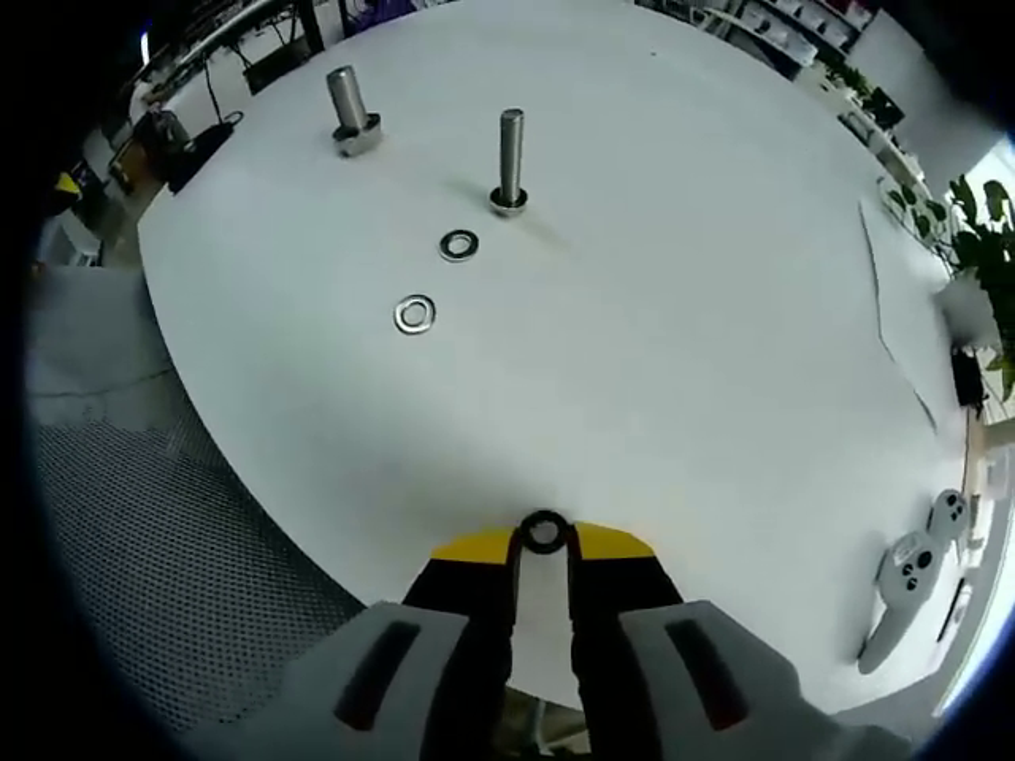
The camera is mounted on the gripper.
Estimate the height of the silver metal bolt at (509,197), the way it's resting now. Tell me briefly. The silver metal bolt at (509,197) stands 0.060m high.
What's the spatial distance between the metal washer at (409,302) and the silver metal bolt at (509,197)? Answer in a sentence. Taking depth into account, the metal washer at (409,302) and the silver metal bolt at (509,197) are 0.072m apart.
